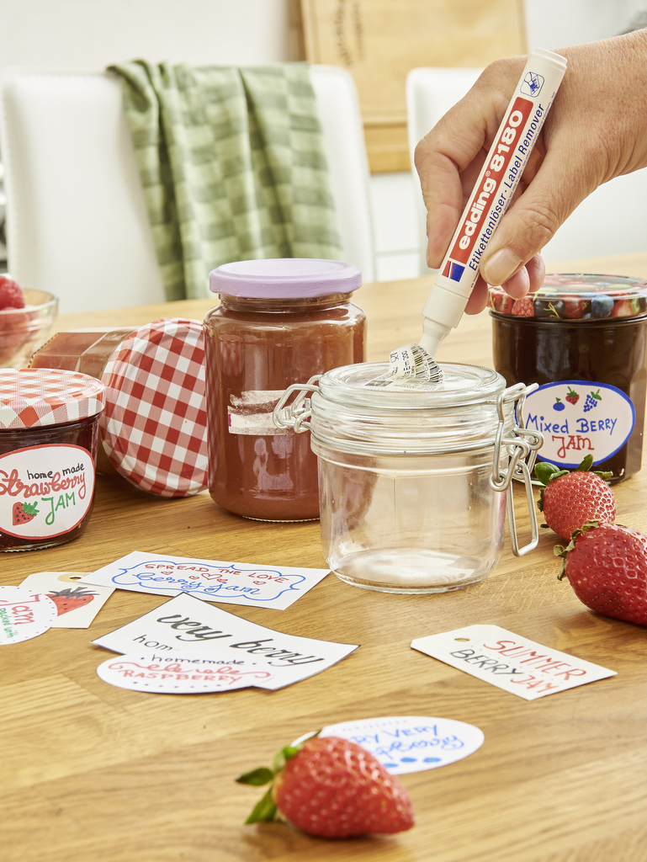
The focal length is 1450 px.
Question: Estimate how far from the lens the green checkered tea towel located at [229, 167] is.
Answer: Somewhere near 1.714 m.

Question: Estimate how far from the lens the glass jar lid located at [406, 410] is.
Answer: Somewhere near 0.611 m.

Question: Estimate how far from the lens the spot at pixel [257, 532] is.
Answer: Somewhere near 0.714 m.

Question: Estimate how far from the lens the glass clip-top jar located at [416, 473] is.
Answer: Somewhere near 0.619 m.

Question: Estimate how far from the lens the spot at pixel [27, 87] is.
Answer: Somewhere near 1.368 m.

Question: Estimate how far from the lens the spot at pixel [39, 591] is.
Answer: Somewhere near 0.635 m.

